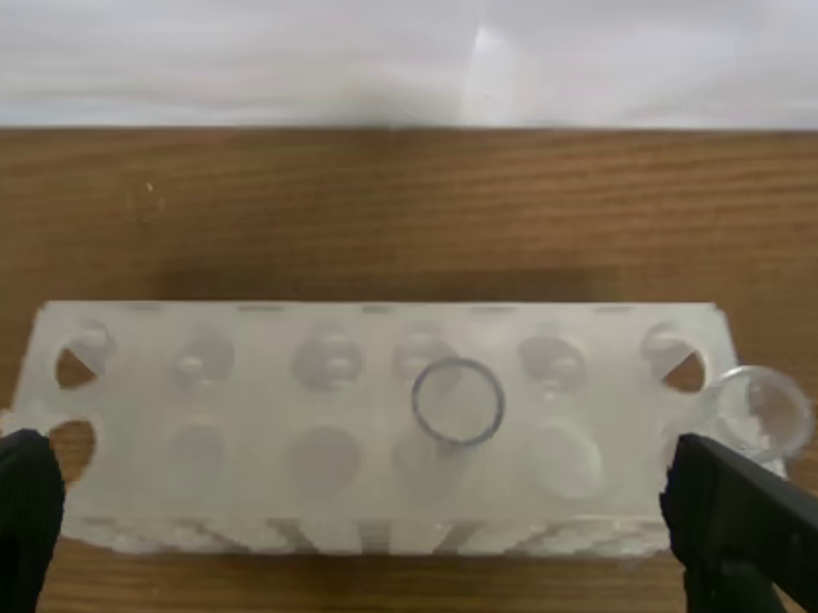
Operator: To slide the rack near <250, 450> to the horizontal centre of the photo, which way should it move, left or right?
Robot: Right
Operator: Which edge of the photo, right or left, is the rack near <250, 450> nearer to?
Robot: Left
